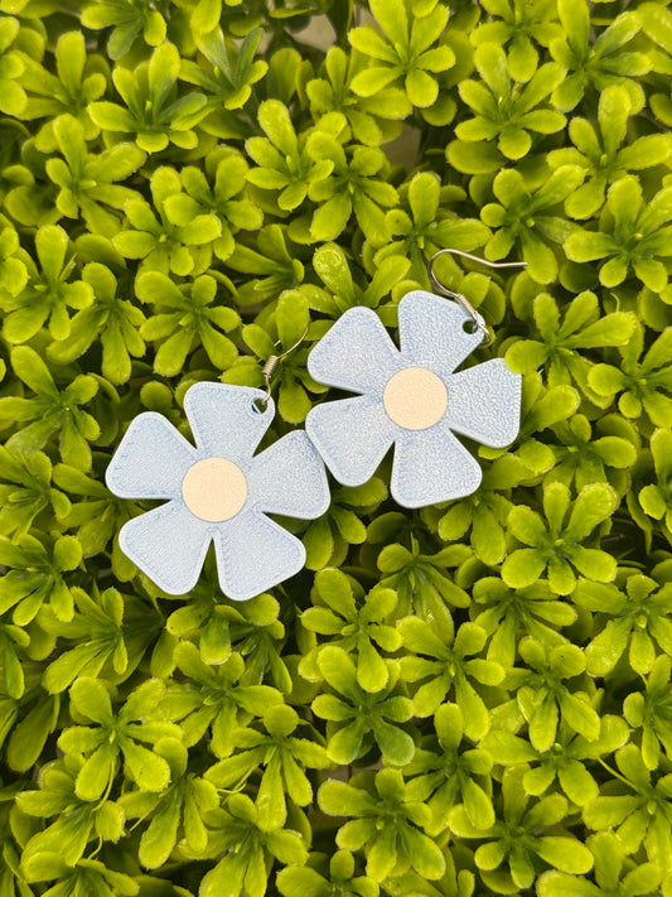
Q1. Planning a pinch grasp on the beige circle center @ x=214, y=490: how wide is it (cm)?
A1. 1.3 cm

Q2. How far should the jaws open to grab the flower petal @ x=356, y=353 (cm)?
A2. 1.8 cm

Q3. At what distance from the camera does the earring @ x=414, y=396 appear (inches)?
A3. 9.9 in

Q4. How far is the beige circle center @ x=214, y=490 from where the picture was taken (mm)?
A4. 249 mm

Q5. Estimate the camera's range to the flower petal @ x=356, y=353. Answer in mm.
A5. 250 mm

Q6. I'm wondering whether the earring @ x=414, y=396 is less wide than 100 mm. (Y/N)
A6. Y

